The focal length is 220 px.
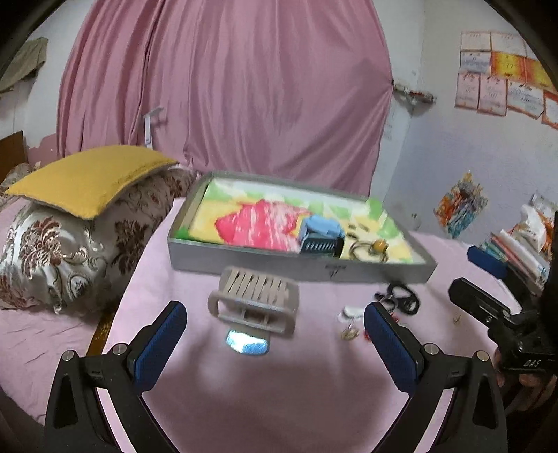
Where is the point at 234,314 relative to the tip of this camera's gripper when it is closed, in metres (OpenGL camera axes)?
(-0.031, -0.019, -0.023)

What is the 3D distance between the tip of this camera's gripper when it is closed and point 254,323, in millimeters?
34

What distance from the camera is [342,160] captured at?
131.8 centimetres

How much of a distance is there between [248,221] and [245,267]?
0.118 m

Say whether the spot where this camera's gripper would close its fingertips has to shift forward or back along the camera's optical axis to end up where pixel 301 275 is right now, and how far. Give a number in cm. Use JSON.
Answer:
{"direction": "forward", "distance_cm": 8.2}

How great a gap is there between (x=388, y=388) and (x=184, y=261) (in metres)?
0.213

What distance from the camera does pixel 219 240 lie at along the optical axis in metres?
0.247

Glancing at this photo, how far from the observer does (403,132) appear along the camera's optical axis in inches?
48.98

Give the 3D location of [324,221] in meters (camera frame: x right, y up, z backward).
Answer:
(0.060, 0.026, -0.255)

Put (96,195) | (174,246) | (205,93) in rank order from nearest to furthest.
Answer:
(174,246), (96,195), (205,93)

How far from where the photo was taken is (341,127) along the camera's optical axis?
3.932ft

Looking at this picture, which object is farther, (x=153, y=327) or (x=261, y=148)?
(x=261, y=148)

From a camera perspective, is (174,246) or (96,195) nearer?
(174,246)

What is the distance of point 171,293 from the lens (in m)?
0.170

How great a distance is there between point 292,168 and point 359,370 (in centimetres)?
133.6

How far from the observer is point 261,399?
0.112 m

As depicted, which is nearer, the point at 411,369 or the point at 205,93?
the point at 411,369

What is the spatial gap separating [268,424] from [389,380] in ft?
0.346

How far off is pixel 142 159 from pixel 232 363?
0.672 m

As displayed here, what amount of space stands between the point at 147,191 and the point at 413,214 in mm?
1490

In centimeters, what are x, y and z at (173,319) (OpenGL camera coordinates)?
(-4.9, -3.6, -8.9)

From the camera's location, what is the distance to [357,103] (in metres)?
1.098

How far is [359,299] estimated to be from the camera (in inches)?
8.37

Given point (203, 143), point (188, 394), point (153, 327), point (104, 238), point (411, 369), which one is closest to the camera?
point (411, 369)

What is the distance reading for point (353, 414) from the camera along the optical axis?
108 millimetres

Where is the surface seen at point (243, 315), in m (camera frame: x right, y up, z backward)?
(-0.023, -0.052, -0.147)

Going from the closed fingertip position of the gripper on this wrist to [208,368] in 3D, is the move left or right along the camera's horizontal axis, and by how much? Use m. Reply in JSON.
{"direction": "left", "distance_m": 0.046}
